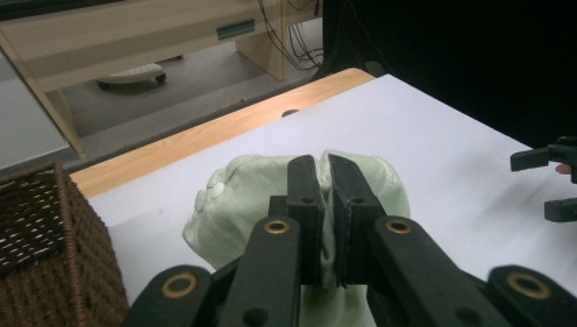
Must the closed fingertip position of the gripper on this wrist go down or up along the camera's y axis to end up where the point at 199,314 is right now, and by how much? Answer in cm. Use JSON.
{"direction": "down", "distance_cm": 1.8}

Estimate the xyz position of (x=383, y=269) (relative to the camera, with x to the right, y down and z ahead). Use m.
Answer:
(0.021, 0.023, 0.065)

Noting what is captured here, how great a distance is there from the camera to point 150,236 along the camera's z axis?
37.3 cm

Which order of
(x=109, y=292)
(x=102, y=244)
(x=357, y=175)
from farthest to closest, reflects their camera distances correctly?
(x=102, y=244) → (x=109, y=292) → (x=357, y=175)

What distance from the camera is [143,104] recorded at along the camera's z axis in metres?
1.688

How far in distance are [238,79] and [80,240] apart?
174.2cm

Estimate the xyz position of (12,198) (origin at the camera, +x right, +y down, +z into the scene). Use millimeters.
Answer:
(-279, 35, 296)

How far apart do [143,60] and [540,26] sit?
4.676 ft

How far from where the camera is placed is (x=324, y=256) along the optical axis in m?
0.087

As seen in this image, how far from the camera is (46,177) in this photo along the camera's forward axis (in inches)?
11.85

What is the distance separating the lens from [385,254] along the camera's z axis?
6.4 centimetres

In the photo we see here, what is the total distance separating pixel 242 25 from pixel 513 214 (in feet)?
4.836

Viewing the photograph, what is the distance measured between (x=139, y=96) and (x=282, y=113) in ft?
4.864

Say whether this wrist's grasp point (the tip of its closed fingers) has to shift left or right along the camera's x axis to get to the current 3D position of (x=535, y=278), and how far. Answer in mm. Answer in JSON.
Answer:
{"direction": "right", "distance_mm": 38}

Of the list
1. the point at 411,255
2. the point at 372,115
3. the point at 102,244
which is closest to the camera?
the point at 411,255

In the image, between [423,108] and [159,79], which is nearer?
[423,108]

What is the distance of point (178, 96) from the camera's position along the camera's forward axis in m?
1.748

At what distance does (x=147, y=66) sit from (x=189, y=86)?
27.1 centimetres

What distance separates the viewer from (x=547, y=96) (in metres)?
0.696

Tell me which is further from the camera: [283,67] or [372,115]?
[283,67]

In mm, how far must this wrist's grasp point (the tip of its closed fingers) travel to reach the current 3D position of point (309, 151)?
373

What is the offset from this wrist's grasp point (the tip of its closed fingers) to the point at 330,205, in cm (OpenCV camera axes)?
(0.3, 0.6, -2.0)

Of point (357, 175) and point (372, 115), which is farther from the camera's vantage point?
point (372, 115)

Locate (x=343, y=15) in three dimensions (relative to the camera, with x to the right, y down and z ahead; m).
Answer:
(0.244, -0.662, 1.316)

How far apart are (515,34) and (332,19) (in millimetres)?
875

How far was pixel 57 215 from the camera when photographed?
333 millimetres

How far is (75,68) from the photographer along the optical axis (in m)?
1.215
